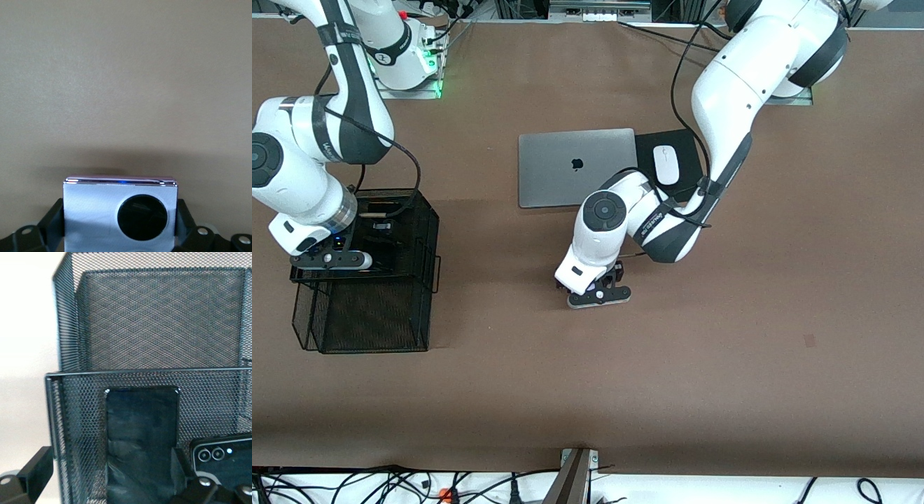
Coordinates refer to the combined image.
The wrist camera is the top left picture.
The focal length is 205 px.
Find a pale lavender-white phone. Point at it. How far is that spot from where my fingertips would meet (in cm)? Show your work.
Where the fingertips would meet: pixel (121, 206), depth ≈ 16.4 cm
Pale lavender-white phone: pixel (120, 214), depth ≈ 12.6 cm
Forward = object depth - fingertip depth = 12.6 - 16.4 = -3.8 cm
Right of the fingertips ≈ 0.2 cm
Down from the fingertips ≈ -1.0 cm
Total distance = √(forward² + right² + down²) = √((-3.8)² + 0.2² + (-1.0)²) = 3.9 cm
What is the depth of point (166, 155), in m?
0.18
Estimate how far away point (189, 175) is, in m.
0.18
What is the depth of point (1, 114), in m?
0.17
